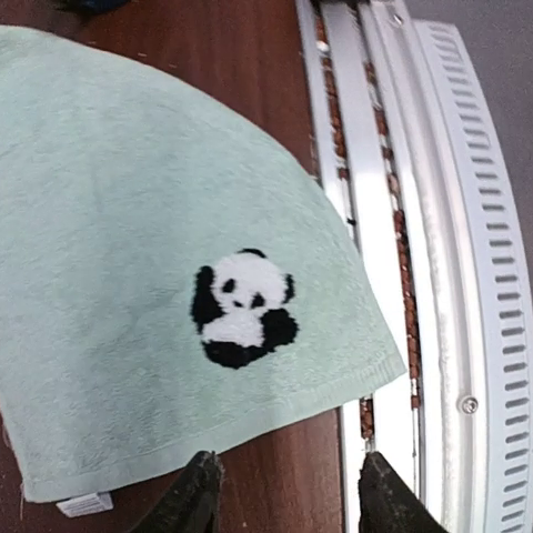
- Turning the photo upside down by flipping it top to bottom, on which side would the green towel at pixel <174, 304> appear, left or right?
a: right
b: left
- b: left
- Where should a robot be, right or left of the green towel at pixel <174, 304>, to pull it away from the side edge of the picture it's nearest?
a: right
b: left
- a: right
